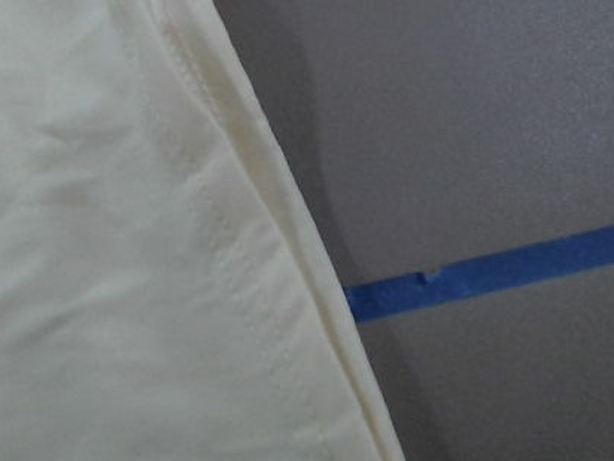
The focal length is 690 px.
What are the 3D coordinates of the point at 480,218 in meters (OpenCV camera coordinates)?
(0.047, -0.003, 0.182)

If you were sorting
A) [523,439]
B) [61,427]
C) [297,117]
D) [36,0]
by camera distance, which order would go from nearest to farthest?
[523,439] → [61,427] → [297,117] → [36,0]

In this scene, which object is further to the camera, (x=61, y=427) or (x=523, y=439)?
(x=61, y=427)

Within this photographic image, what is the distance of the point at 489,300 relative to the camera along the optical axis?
6.82 inches

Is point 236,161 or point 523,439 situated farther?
point 236,161

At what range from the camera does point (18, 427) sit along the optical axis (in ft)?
0.61

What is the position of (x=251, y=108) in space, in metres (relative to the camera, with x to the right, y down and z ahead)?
(-0.016, -0.035, 0.202)

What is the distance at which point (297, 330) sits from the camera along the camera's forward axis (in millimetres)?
176

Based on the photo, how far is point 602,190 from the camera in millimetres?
176

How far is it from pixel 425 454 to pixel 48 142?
5.63 inches

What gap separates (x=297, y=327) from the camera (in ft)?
0.58

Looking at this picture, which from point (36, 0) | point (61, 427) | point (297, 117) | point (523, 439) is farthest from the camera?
point (36, 0)

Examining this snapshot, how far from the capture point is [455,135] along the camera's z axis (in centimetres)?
19.3

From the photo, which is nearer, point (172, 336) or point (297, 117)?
point (172, 336)

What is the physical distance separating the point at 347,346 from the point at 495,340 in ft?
0.12

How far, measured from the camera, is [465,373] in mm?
168

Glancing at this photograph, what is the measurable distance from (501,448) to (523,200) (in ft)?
0.21

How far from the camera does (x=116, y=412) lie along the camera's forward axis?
0.593 ft

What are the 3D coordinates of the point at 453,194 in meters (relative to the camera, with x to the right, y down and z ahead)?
(0.040, -0.010, 0.187)

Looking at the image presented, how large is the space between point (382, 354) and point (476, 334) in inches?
0.97

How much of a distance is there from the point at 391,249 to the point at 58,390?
0.09 meters

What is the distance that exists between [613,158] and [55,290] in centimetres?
15.5

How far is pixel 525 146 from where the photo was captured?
186 millimetres
